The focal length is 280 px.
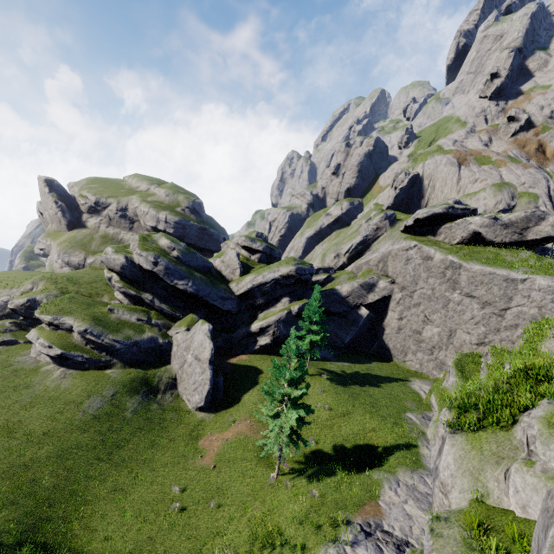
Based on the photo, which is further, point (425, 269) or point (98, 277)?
point (98, 277)

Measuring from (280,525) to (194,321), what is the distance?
2436 cm

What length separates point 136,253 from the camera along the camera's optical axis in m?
34.9

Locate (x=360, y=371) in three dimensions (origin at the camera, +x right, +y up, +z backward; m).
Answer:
(10.85, -12.31, -35.97)

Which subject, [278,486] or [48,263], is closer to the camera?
[278,486]

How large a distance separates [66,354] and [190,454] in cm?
1687

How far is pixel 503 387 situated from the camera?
14789 millimetres

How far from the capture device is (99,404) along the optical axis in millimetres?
25703

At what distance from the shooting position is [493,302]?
3005 centimetres

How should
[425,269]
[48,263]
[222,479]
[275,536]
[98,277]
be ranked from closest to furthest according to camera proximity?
1. [275,536]
2. [222,479]
3. [425,269]
4. [98,277]
5. [48,263]

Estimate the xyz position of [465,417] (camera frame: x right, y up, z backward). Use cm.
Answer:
(947, -707, -1393)

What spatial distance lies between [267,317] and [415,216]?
26.5 metres

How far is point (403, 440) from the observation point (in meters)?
22.8

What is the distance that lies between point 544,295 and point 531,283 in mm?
1490

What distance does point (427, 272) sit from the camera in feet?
123

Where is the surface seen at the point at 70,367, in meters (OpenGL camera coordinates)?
(-21.95, -9.62, -29.45)

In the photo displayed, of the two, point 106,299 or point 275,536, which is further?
point 106,299

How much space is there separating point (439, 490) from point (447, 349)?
25.7m

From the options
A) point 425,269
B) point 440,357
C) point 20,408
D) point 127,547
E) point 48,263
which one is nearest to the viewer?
point 127,547

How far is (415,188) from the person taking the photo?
6288 centimetres

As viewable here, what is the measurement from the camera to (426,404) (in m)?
29.2

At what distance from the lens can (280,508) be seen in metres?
17.1

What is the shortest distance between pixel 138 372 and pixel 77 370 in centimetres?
581
